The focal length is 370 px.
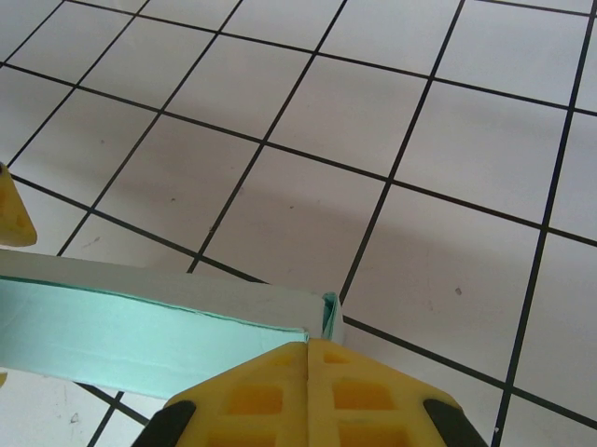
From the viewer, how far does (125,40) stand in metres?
0.36

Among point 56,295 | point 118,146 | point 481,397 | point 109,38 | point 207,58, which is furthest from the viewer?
point 109,38

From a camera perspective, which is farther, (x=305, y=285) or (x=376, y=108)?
(x=376, y=108)

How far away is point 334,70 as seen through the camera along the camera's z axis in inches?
12.01

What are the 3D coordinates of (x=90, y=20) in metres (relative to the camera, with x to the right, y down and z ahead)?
(-0.215, -0.216, 0.379)

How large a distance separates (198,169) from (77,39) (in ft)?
0.73

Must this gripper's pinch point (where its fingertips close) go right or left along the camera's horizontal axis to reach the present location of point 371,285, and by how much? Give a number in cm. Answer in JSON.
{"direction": "right", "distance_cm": 4.3}

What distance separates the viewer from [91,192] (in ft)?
0.94

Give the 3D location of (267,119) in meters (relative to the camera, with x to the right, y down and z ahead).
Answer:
(-0.025, -0.086, 0.293)

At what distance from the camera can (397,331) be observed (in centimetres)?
21.4

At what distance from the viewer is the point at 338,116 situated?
0.28 m

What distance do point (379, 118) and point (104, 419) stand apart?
271 mm

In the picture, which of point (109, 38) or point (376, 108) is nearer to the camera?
point (376, 108)

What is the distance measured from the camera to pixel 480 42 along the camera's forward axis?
0.974ft

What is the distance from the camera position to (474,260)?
225mm

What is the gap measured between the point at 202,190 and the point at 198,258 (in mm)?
54

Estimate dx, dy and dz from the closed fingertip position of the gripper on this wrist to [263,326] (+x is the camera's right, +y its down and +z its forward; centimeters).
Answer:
(-1.3, -0.4, 1.9)

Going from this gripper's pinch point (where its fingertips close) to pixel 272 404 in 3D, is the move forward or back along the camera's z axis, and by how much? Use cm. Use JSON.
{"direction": "back", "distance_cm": 2.1}

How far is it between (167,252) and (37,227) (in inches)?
4.41

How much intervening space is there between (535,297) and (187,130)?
0.27 m

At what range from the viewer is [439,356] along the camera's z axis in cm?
20.6

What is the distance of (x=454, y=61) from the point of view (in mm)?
292

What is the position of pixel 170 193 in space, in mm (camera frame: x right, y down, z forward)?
(-96, -26, 276)

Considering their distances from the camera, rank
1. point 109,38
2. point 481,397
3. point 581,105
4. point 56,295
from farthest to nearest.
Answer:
1. point 109,38
2. point 581,105
3. point 481,397
4. point 56,295

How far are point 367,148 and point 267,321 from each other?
7.42 inches

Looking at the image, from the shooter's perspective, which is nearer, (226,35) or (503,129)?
(503,129)

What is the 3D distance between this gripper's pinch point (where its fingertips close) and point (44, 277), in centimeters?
10.0
